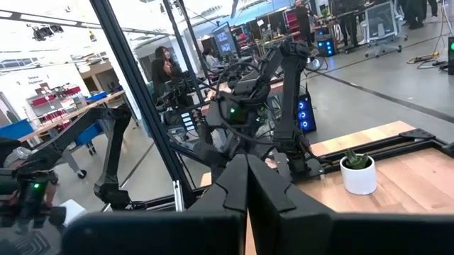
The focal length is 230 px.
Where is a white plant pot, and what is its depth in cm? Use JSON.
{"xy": [356, 172], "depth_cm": 53.7}
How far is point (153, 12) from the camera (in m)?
4.29
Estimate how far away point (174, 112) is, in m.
2.06
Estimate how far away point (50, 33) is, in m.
4.20
